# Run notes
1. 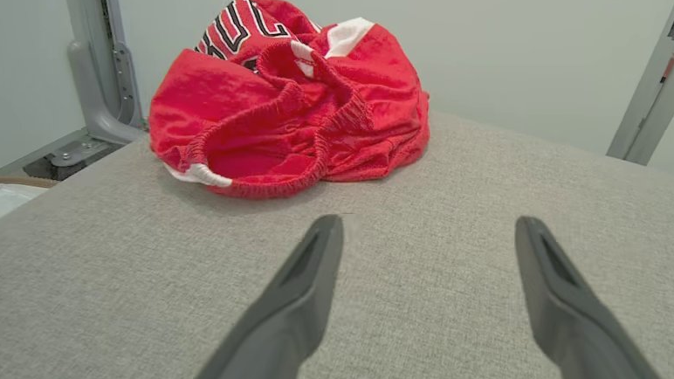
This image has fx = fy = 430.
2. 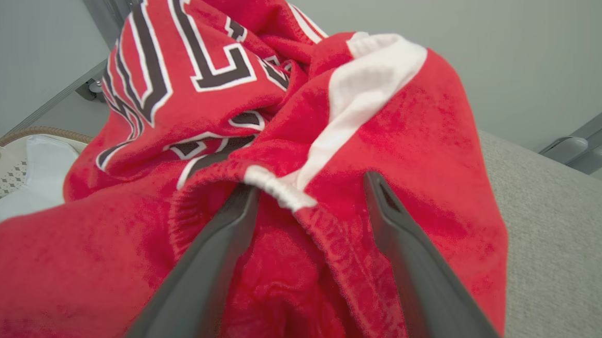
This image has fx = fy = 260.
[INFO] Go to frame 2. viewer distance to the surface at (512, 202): 175mm
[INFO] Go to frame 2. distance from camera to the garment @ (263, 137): 113mm
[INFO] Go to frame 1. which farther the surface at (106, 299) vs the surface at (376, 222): The surface at (376, 222)
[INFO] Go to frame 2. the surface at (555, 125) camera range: 423mm
